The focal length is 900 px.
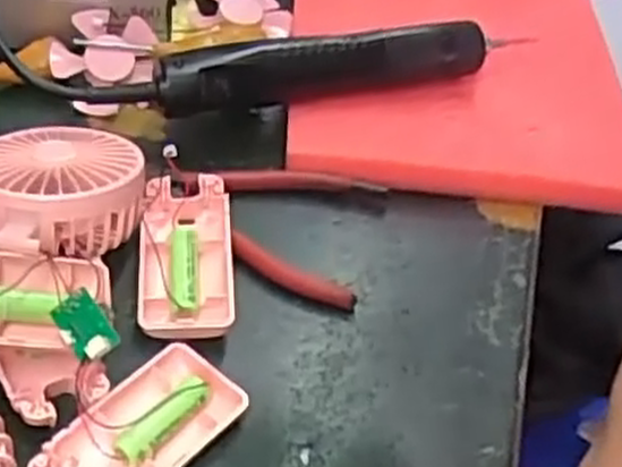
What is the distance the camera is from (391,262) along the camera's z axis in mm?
488

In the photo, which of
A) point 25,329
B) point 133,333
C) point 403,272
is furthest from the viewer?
point 403,272

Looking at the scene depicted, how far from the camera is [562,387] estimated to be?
2.097 feet

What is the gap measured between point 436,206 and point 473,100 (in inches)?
3.17

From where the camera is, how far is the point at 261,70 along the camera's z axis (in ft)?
1.688

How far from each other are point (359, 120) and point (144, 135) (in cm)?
12.5

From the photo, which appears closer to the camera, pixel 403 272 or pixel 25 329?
pixel 25 329

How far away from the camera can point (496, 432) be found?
0.425 m

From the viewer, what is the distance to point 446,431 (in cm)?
42.4

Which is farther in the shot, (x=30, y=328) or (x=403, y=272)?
(x=403, y=272)

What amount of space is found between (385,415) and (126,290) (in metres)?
0.134

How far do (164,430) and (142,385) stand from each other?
24 mm

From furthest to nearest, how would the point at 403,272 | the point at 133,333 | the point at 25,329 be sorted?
the point at 403,272 > the point at 133,333 > the point at 25,329

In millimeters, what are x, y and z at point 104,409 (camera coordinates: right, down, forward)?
(-88, 76, 384)

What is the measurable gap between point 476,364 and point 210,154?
0.196 m

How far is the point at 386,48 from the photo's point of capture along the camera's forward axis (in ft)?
1.769

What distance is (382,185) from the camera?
1.704ft

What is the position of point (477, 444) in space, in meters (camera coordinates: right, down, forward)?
(0.067, 0.089, 0.420)

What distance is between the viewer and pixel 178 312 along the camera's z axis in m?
0.430

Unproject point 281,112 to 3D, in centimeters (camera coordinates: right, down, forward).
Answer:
(-1.8, -7.1, 53.7)

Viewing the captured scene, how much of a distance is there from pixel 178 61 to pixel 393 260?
157 mm

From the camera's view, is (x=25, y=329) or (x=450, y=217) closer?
(x=25, y=329)

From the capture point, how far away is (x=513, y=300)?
47.4 cm
